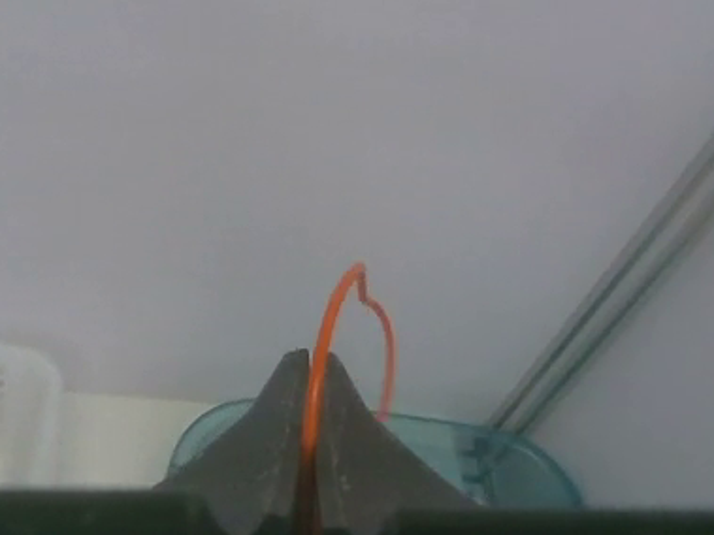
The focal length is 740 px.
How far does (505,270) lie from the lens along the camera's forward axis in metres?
0.617

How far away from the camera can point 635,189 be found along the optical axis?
22.35 inches

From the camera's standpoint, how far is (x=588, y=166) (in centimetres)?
54.7

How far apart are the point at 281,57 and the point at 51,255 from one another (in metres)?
0.239

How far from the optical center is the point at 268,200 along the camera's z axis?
0.534 metres

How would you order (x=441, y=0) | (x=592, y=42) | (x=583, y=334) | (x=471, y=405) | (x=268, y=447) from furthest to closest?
1. (x=471, y=405)
2. (x=583, y=334)
3. (x=592, y=42)
4. (x=441, y=0)
5. (x=268, y=447)

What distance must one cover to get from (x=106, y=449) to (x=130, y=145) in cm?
31.0

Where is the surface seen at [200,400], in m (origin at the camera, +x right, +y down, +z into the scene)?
(-0.151, 0.129, 0.700)

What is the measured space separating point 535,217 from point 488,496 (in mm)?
329

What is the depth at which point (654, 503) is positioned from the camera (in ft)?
1.938

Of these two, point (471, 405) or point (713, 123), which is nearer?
point (713, 123)

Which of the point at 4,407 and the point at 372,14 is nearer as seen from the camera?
the point at 372,14

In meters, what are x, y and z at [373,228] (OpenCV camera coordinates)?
(0.012, -0.029, 0.566)

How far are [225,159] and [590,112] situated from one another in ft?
0.824

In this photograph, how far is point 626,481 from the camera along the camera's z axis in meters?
0.624

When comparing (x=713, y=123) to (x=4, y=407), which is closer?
(x=713, y=123)

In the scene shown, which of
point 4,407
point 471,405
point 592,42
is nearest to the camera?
point 592,42

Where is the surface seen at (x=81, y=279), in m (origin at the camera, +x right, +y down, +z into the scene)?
(-0.217, 0.010, 0.568)

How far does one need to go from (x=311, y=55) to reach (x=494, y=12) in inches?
4.44

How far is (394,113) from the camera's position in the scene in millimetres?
494

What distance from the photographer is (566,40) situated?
1.549ft

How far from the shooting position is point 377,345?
0.670 m

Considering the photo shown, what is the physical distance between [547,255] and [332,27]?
271mm
